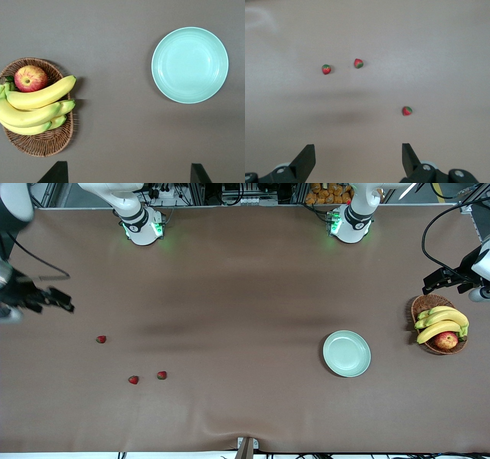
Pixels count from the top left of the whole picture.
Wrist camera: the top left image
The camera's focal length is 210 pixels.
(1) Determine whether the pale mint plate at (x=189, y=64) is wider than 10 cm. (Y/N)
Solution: Y
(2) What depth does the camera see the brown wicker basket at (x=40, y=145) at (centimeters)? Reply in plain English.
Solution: From the lens, the brown wicker basket at (x=40, y=145) is about 60.1 cm away.
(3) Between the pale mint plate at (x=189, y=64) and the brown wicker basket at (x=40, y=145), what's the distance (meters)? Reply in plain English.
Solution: The vector from the pale mint plate at (x=189, y=64) to the brown wicker basket at (x=40, y=145) has a length of 0.485 m.
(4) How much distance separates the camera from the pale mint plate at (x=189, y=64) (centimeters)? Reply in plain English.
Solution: The camera sees the pale mint plate at (x=189, y=64) at a depth of 56.0 cm.
